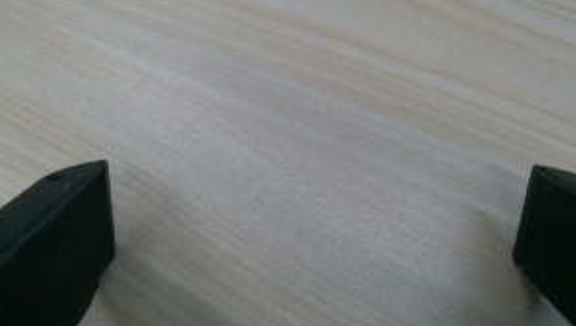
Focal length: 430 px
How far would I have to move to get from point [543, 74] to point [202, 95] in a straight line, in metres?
0.097

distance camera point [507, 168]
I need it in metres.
0.111

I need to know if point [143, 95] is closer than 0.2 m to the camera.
Yes.

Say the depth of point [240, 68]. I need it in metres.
0.122

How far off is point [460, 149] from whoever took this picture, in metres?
0.113

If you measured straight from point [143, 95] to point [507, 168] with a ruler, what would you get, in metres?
0.098

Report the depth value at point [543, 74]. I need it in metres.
0.124

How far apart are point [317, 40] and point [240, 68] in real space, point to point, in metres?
0.025

